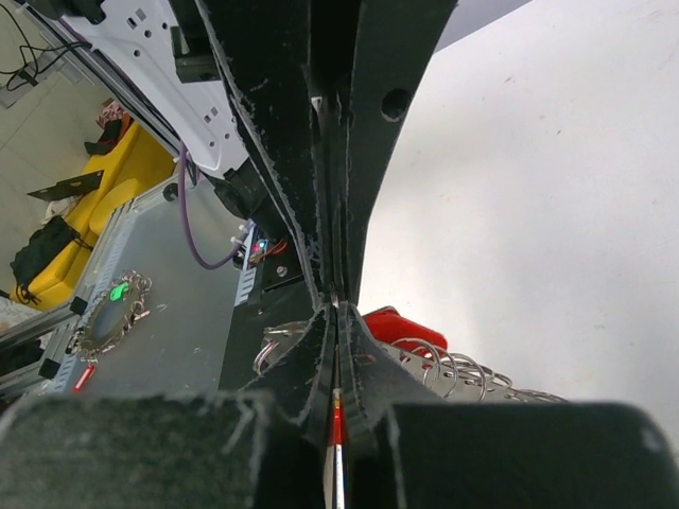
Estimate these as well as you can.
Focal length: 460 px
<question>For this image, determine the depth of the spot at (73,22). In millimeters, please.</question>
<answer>About 382 mm.</answer>
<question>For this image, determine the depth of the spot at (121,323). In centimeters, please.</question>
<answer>It's roughly 70.7 cm from the lens.</answer>
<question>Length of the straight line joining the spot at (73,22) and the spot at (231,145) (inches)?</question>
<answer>Roughly 7.4 in in a straight line.</answer>
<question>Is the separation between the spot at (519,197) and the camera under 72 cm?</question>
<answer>yep</answer>
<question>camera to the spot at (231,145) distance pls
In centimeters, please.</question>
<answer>It's 52.6 cm away.</answer>
